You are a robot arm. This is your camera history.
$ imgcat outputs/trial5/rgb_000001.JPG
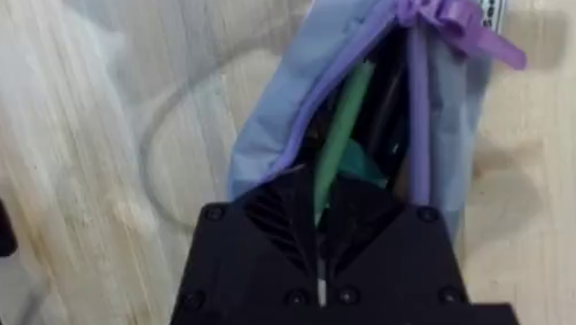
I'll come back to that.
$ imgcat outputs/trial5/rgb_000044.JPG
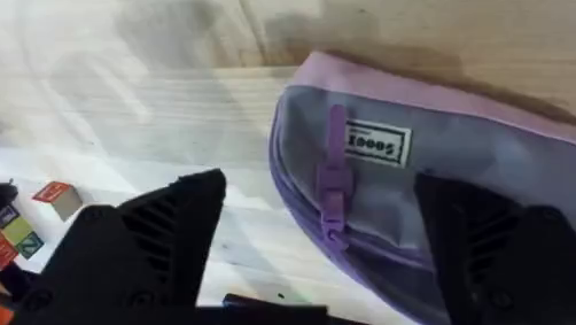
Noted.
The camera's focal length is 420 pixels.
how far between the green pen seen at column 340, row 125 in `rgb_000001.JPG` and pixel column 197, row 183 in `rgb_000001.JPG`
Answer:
12.6 centimeters
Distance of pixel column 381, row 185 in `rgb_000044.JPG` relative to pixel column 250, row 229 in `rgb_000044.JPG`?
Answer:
21.3 centimeters
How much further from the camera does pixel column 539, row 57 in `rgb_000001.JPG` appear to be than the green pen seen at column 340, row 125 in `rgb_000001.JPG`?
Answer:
3.2 centimeters
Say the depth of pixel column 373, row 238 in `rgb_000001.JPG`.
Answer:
14.1 centimeters
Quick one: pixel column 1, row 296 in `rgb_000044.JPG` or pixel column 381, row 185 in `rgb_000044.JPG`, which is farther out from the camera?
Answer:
pixel column 1, row 296 in `rgb_000044.JPG`
